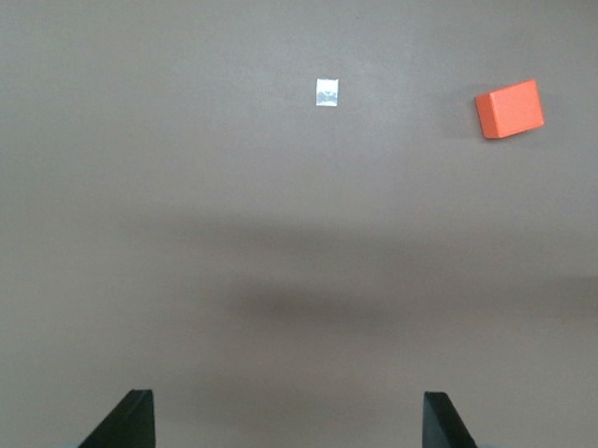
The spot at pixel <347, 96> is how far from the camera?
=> 52.1cm
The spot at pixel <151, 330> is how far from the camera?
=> 58.1cm
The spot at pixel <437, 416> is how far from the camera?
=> 12.9cm
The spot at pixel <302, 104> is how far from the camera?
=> 52.5cm
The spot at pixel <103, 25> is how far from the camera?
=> 52.3cm
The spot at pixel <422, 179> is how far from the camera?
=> 53.2cm
